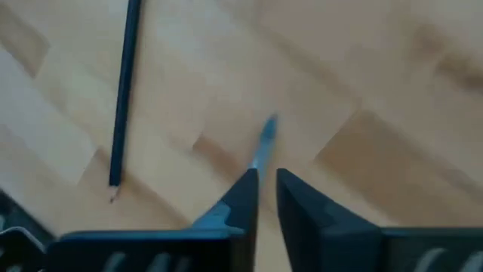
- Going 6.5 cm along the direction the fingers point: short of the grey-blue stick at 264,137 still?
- nope
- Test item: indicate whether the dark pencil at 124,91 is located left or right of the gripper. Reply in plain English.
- Left, that's it.
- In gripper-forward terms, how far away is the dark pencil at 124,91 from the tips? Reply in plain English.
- Close to 6.4 cm.
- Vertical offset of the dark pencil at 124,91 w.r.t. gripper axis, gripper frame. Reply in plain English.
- 2.7 cm up.
